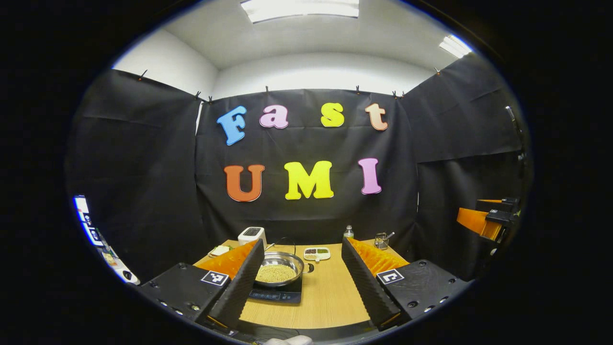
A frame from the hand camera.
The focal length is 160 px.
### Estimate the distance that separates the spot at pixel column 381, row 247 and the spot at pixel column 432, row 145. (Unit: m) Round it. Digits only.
0.88

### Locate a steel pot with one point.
column 277, row 269

